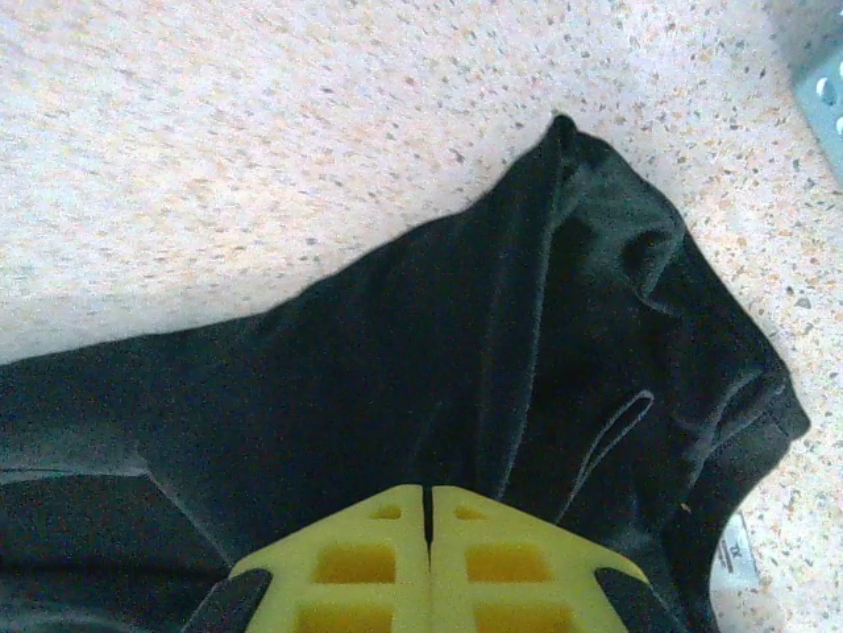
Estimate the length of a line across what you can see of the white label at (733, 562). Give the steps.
Physical size ≈ 3.0 cm
Endpoints: (731, 517), (735, 588)
Size in the image = sqrt((735 - 731)^2 + (588 - 517)^2) = 71 px
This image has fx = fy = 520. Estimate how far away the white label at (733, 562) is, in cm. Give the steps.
Depth = focal length * physical size / size in the image = 520 * 3.0 / 71 = 22.0 cm
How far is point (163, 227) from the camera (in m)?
0.260
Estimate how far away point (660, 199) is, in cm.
20.2
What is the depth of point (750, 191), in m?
0.200
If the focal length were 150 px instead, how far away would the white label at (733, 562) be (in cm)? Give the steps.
Depth = focal length * physical size / size in the image = 150 * 3.0 / 71 = 6.3 cm
